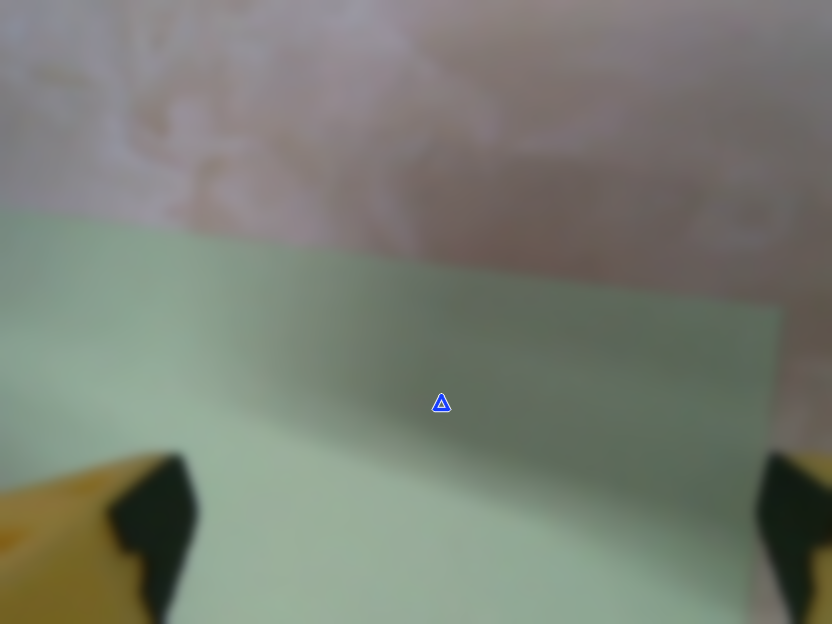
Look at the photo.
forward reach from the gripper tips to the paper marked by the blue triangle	3 centimeters
